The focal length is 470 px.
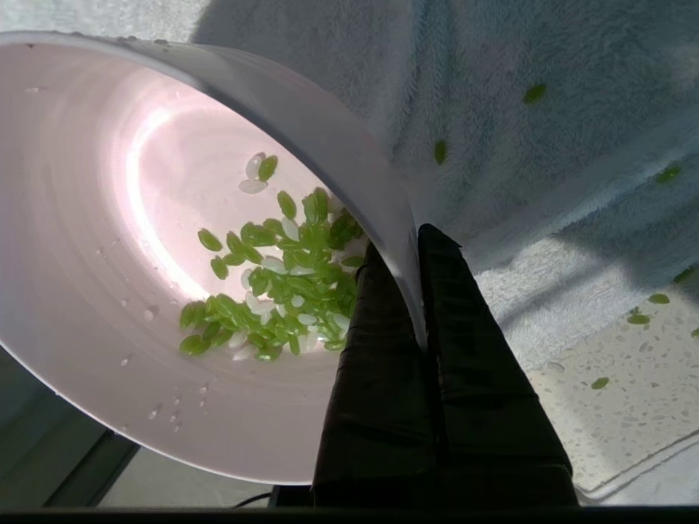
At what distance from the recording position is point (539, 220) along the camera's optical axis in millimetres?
164

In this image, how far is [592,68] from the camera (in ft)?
0.443

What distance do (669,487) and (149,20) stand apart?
0.299 meters

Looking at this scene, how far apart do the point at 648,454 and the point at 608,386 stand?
5.2 cm

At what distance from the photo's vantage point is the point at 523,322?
188 mm

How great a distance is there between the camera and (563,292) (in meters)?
0.176

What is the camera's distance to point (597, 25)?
13.0 cm

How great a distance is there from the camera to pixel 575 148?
148 millimetres

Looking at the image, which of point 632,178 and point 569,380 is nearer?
point 632,178

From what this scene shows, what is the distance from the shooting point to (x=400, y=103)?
0.155 metres

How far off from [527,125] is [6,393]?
50.8 cm

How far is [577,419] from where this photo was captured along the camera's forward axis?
0.215 meters

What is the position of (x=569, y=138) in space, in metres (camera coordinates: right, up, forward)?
(0.071, 0.040, 0.147)

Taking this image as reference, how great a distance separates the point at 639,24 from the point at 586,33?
0.046 ft

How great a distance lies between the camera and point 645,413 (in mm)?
202

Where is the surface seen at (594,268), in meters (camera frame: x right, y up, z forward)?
(0.091, -0.002, 0.168)

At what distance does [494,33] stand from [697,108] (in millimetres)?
65

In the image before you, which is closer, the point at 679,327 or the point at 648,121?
the point at 648,121

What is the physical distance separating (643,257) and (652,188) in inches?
1.06

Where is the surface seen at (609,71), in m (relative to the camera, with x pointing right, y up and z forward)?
(0.078, 0.057, 0.134)
